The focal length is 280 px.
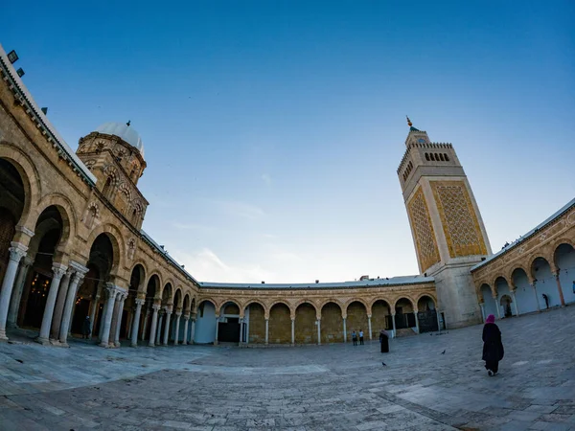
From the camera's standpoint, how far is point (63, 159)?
10.4 meters

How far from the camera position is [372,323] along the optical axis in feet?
91.3

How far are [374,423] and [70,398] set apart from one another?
4415 millimetres

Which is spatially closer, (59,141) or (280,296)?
(59,141)

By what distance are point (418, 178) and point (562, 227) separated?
1572 cm

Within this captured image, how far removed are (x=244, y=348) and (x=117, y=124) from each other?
807 inches

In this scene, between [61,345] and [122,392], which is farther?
[61,345]

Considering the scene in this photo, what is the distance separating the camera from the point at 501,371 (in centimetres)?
600

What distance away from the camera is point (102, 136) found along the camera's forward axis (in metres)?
19.0

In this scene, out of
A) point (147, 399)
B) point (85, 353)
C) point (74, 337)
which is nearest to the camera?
point (147, 399)

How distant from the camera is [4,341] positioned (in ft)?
25.3

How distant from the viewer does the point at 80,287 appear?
17.1 m

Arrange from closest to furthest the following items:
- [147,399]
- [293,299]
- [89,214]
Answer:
1. [147,399]
2. [89,214]
3. [293,299]

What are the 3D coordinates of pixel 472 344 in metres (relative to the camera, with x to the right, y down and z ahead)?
(7.67, 5.33, 11.66)

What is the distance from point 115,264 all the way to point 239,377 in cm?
964

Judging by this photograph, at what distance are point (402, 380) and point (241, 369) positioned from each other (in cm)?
591

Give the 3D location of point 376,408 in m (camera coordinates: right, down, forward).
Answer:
(1.37, 2.98, 4.34)

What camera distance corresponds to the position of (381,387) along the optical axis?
5.91m

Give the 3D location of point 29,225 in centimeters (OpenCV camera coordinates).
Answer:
(-822, 32, 896)

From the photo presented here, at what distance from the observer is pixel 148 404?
454 centimetres

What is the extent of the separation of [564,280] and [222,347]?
83.7 ft

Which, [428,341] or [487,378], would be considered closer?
[487,378]

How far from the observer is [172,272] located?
2084 cm
